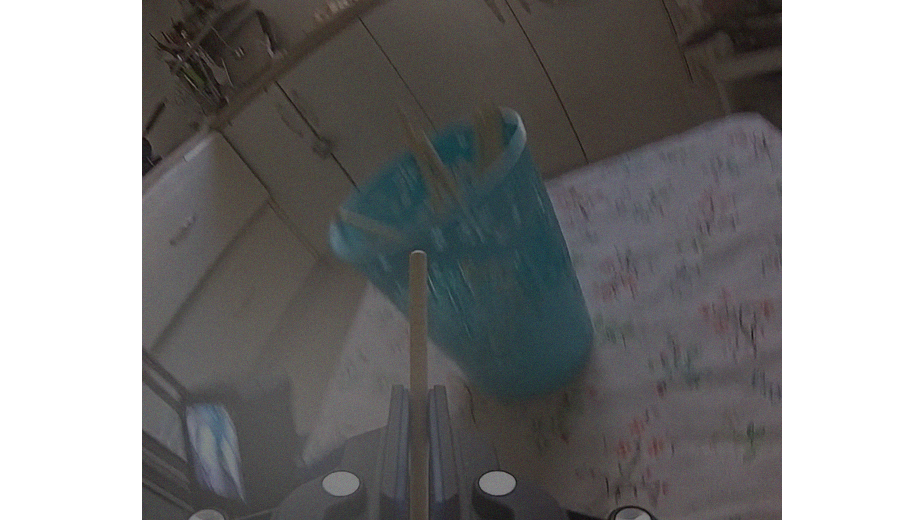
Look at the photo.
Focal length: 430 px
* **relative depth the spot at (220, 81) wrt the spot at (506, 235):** 54 inches
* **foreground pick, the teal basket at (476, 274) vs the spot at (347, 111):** the teal basket at (476, 274)
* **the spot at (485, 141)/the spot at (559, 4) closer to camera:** the spot at (485, 141)
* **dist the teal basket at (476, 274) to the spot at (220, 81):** 76 inches
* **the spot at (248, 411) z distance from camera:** 6 inches
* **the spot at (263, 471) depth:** 6 inches
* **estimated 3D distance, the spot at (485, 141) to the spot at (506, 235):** 3 inches
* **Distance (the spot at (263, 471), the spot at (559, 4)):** 43 inches
